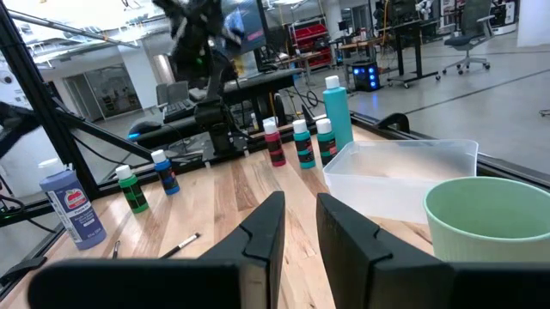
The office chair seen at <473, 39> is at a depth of 13.0 ft.
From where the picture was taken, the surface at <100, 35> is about 13.5 ft away.
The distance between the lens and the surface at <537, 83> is 10.7 ft.
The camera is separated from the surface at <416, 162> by 1.5 ft.
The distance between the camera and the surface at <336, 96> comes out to 1.7 ft.
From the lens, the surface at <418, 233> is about 1.1 ft away.
